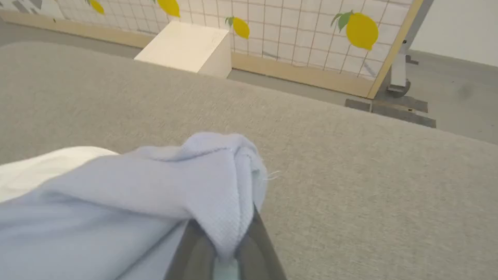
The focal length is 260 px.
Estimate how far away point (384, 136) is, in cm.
27.7
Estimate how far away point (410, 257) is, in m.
0.199
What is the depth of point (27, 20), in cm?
124.5
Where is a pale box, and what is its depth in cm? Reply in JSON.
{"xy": [187, 49], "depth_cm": 78.0}
